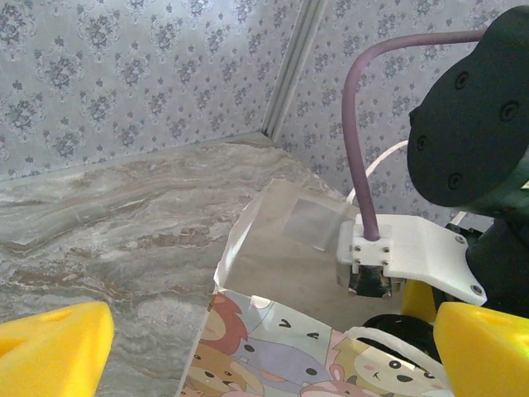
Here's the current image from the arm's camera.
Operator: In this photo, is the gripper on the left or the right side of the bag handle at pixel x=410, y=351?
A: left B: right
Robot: A
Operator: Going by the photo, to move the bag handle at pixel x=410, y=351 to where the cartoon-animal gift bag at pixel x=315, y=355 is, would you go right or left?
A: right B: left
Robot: B
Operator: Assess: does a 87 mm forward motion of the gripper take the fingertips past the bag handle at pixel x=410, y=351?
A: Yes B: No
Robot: A
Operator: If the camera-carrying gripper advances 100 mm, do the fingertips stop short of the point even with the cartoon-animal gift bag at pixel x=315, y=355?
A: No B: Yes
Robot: A
